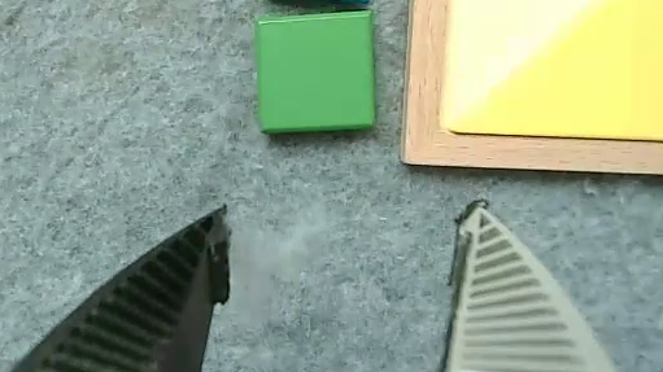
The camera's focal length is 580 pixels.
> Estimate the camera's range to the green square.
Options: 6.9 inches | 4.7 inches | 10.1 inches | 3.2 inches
6.9 inches
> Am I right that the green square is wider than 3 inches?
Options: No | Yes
No
